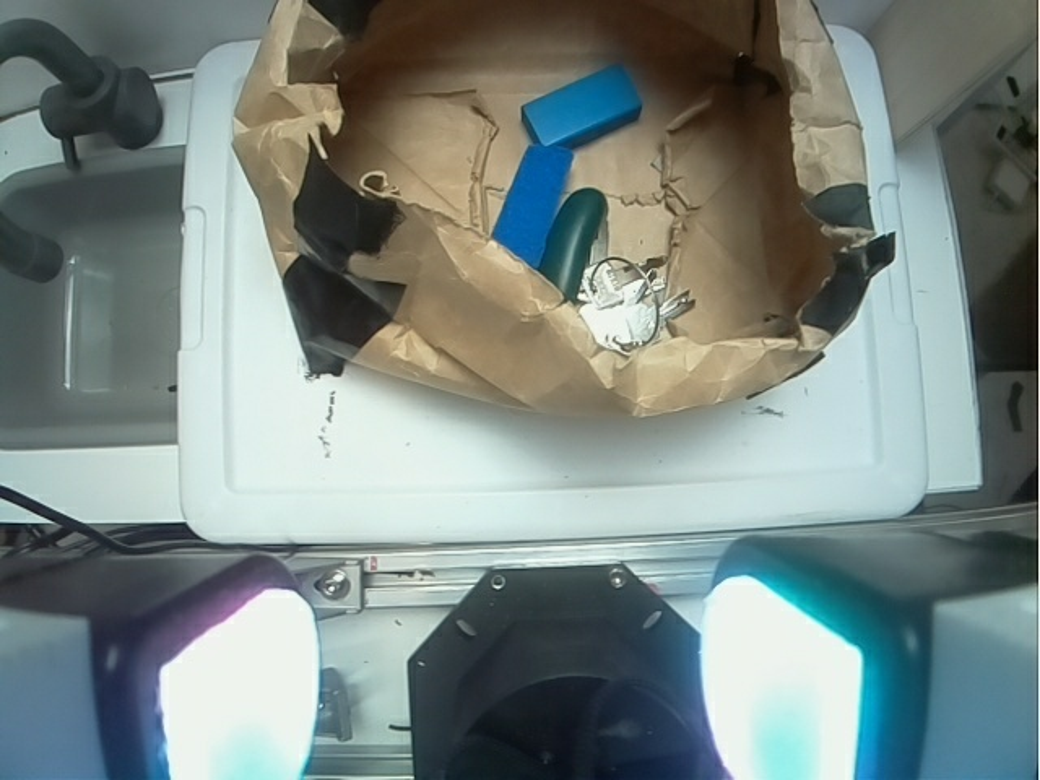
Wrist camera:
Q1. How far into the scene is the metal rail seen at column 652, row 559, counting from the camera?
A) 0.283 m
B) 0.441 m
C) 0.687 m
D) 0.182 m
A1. A

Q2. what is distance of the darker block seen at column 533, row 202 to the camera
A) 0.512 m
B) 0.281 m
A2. B

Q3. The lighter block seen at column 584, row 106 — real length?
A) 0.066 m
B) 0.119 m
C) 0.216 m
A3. A

